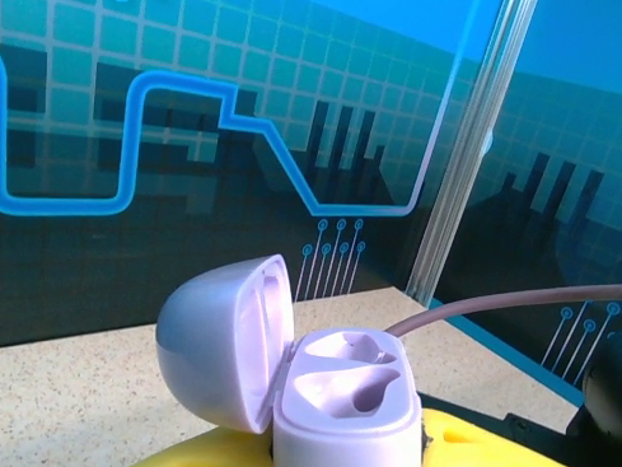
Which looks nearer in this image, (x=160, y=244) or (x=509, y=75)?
(x=160, y=244)

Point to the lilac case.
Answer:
(349, 457)

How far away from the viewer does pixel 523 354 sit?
77.4 centimetres

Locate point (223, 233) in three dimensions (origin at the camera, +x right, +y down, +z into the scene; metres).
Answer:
(-0.109, 0.001, 0.630)

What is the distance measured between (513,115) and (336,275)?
0.384 meters

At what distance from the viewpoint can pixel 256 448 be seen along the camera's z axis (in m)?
0.071

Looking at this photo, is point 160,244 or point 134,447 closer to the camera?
point 134,447

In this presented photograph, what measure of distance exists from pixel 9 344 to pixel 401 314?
532 millimetres

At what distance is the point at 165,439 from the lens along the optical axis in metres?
0.444

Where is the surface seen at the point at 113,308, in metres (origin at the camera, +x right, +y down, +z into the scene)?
(-0.226, 0.087, 0.578)

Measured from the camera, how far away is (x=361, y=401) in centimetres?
7.4

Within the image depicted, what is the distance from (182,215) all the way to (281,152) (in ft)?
0.483

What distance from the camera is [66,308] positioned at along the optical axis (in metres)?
0.546

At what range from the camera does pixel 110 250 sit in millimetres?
550

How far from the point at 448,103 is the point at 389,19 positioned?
19.1cm

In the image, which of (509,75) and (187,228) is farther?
(509,75)

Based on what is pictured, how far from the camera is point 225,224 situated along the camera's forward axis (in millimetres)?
627

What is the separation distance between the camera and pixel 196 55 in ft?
1.730
